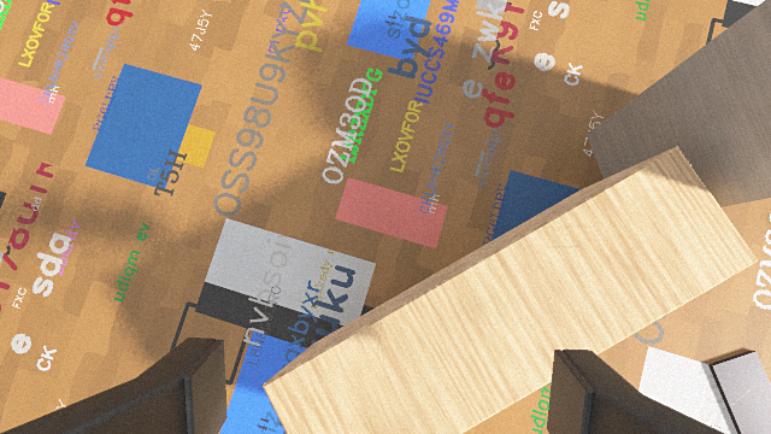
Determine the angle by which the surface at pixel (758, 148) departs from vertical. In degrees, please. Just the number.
0
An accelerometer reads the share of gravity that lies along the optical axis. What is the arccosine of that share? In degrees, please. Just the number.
8
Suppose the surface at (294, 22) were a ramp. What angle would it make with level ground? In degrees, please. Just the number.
0
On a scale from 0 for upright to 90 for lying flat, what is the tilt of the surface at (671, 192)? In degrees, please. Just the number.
90
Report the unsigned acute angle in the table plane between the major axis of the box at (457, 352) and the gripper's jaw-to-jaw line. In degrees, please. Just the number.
31
